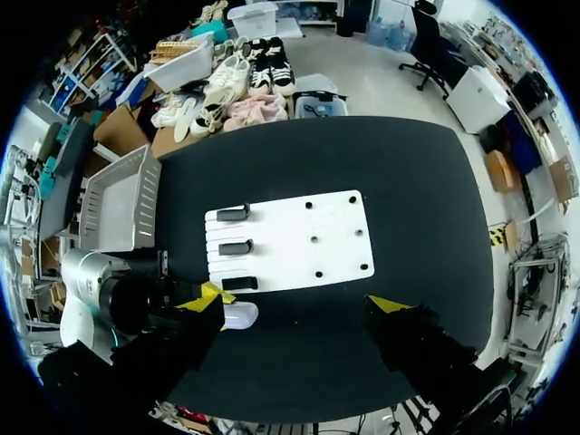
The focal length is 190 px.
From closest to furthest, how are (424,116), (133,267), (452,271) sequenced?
(452,271), (133,267), (424,116)

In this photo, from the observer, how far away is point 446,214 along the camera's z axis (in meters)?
0.327

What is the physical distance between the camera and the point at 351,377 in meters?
0.285

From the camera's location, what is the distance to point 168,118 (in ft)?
2.172

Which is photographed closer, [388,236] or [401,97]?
[388,236]

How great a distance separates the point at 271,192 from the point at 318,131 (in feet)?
0.559

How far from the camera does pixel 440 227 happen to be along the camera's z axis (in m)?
0.323

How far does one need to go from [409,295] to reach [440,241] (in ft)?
0.447

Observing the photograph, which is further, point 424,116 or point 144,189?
point 424,116

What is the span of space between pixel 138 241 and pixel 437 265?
61.5cm

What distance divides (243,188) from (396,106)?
1657mm

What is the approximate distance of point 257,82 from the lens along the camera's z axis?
25.29 inches

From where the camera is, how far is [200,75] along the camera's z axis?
2.424 ft

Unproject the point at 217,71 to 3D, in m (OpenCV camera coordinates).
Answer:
(-0.362, -0.736, 0.619)

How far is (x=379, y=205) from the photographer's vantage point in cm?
33.9

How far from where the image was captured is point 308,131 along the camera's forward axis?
0.374m

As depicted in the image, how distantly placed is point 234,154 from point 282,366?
445mm

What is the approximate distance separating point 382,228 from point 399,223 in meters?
0.039

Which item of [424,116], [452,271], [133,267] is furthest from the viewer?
[424,116]

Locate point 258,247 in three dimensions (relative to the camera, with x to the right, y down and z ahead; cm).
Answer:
(-6.2, 3.6, 33.1)

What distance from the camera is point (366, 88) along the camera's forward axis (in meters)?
1.299

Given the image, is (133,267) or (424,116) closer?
(133,267)

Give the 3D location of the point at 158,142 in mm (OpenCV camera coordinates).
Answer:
(-662, -414, 691)
